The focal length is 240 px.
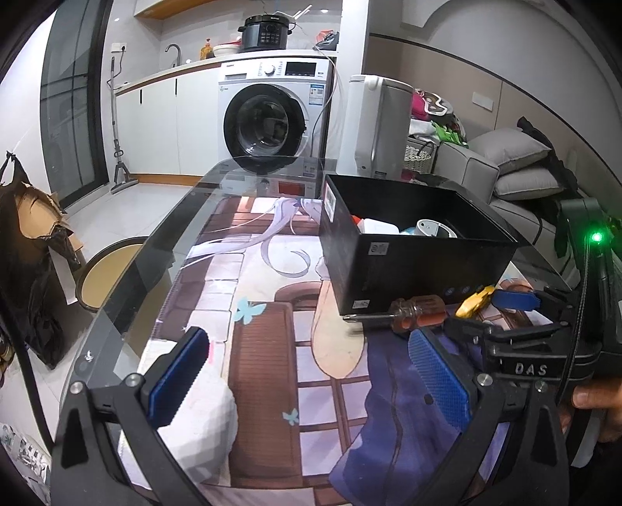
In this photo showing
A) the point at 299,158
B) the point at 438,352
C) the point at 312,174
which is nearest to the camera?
the point at 438,352

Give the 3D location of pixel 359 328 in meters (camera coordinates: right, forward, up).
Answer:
(0.038, 0.174, -0.053)

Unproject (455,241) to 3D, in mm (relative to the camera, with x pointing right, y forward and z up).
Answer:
(106, 150, 13)

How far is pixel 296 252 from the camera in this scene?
0.806 ft

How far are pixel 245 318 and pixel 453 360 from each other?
0.469 feet

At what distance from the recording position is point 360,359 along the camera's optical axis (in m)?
0.152

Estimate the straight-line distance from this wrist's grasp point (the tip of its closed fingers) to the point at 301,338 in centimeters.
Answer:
4.0

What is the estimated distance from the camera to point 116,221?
111.6cm

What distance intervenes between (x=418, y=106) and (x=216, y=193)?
1.288 m

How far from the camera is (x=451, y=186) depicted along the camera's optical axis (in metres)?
0.561

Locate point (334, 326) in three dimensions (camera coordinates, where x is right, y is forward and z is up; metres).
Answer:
(0.018, 0.174, -0.051)

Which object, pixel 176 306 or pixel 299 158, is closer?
pixel 176 306

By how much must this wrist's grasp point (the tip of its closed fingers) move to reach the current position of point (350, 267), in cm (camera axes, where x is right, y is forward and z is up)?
(2.7, 2.4, 2.9)

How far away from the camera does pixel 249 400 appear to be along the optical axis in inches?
4.80

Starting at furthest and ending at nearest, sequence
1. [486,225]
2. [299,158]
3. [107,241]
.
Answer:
[107,241] → [299,158] → [486,225]

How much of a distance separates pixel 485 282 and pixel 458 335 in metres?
0.078

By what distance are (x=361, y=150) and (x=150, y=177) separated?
1881 mm

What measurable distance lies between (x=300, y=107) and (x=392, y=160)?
75.5 centimetres

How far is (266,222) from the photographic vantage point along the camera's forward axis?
28.8 cm

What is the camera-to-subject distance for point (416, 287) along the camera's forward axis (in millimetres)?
174

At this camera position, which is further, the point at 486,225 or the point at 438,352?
the point at 486,225

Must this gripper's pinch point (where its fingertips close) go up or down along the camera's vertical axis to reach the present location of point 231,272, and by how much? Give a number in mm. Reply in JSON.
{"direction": "up", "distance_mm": 22}

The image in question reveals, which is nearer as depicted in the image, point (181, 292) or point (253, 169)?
point (181, 292)

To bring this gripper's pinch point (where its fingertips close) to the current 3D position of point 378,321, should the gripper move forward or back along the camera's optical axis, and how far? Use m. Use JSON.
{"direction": "forward", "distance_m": 0.038}

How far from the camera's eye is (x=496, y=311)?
193 mm

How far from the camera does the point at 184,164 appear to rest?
4.695 ft

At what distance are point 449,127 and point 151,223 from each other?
1.843m
